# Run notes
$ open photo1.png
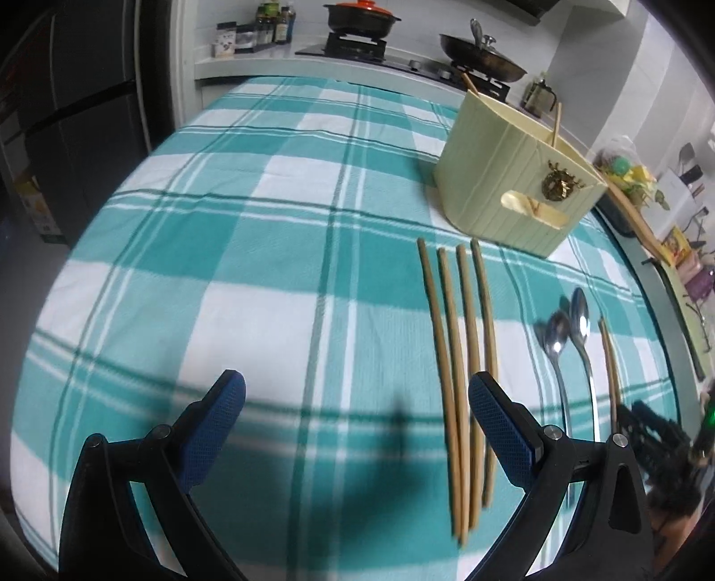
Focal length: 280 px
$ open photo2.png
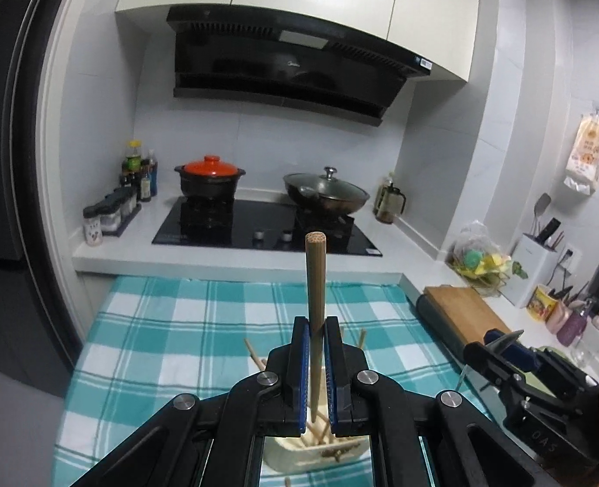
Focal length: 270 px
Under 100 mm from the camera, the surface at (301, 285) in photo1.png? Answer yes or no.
No

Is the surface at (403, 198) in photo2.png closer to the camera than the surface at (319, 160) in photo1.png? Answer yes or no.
No

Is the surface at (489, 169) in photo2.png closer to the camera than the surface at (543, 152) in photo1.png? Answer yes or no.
No

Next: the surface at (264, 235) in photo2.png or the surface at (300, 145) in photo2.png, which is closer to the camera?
surface at (264, 235) in photo2.png

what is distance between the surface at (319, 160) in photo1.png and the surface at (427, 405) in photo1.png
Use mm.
268

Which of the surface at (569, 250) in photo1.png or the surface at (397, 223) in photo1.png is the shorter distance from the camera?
surface at (397, 223) in photo1.png

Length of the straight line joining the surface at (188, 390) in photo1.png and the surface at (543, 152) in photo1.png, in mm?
312

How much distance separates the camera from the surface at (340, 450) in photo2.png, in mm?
268

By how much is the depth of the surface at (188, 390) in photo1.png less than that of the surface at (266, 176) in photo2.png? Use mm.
1057

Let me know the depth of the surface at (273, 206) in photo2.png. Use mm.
1136

